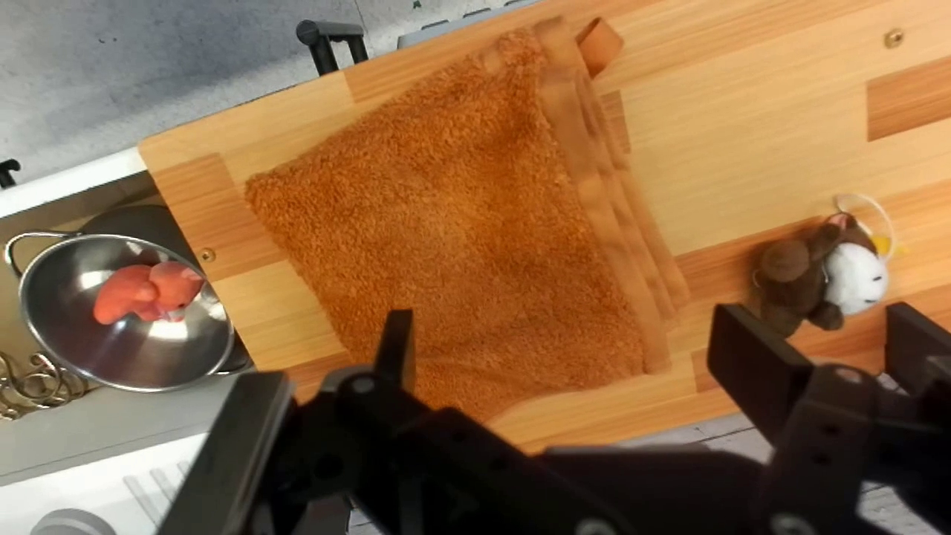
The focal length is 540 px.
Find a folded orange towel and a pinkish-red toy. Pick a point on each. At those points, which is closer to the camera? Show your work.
Folded orange towel: at (460, 215), depth ≈ 25.5 cm
Pinkish-red toy: at (148, 291), depth ≈ 34.9 cm
Depths: 25.5 < 34.9
Closer to the camera: folded orange towel
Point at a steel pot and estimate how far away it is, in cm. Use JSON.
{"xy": [67, 341], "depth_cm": 34.9}
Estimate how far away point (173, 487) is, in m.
0.34
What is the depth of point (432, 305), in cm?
26.4
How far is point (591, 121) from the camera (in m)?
0.24
